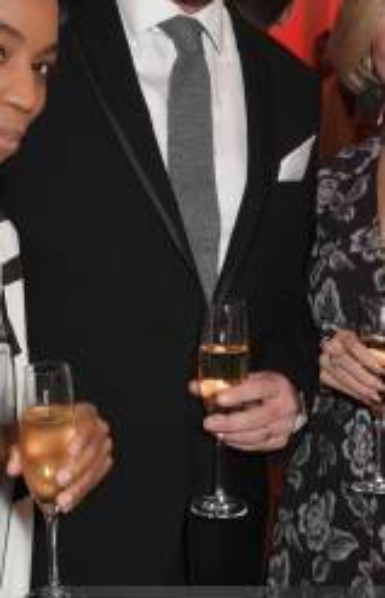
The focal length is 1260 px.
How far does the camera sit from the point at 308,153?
6.68ft

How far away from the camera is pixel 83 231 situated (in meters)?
1.77

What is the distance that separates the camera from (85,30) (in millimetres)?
1827

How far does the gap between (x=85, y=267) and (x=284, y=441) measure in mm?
401

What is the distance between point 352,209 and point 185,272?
509 millimetres

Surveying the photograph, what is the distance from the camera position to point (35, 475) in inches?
60.9

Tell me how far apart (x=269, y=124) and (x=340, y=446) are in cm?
56

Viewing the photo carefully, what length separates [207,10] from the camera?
1.93m

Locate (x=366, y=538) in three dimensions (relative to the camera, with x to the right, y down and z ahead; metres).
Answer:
(0.29, 0.40, 2.08)

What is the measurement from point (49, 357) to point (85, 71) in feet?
1.33

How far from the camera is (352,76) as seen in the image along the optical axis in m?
2.29

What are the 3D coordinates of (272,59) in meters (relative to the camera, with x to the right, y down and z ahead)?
(0.13, -0.38, 2.04)

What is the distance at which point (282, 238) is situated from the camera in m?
1.96

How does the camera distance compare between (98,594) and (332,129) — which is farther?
(332,129)

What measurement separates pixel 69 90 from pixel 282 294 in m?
0.49

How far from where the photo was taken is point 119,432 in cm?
182

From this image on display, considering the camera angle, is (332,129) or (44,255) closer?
(44,255)

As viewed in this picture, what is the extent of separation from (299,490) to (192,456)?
39 cm

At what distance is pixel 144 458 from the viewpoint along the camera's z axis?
71.9 inches

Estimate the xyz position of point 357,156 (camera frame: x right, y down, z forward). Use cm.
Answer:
(29, -25, 228)
